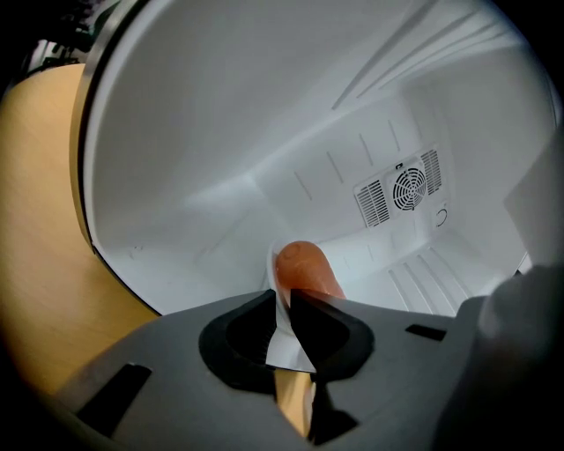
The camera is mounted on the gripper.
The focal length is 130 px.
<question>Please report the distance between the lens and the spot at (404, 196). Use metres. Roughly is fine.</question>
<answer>0.19 metres</answer>
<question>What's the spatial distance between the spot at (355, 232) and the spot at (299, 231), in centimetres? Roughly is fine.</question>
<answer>12 centimetres</answer>
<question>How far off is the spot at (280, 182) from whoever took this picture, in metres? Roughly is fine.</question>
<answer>0.22 metres</answer>
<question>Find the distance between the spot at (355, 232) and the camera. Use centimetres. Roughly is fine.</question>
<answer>25 centimetres</answer>
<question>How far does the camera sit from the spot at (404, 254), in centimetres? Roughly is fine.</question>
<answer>26 centimetres</answer>
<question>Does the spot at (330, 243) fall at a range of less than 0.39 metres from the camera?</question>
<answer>Yep</answer>
